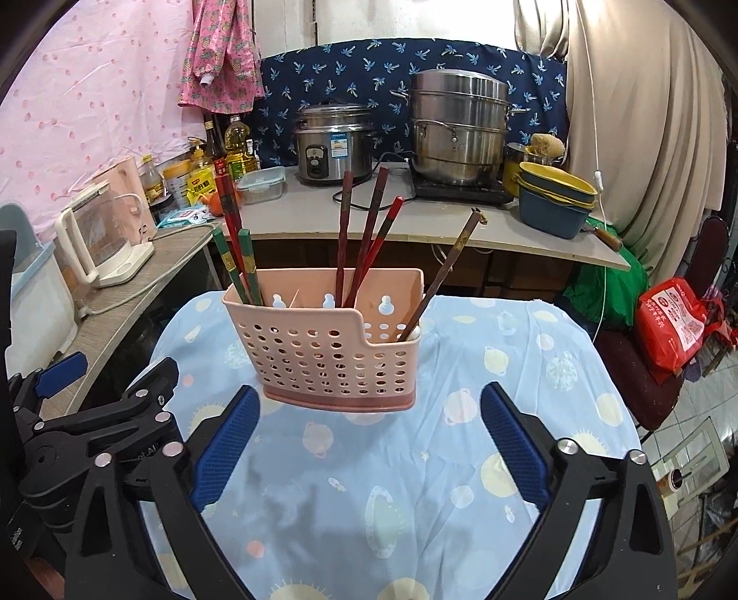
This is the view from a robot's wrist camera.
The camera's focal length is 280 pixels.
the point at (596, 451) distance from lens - 8.8 inches
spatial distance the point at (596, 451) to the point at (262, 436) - 15.3 inches
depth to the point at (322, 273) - 11.0 inches
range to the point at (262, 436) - 11.2 inches
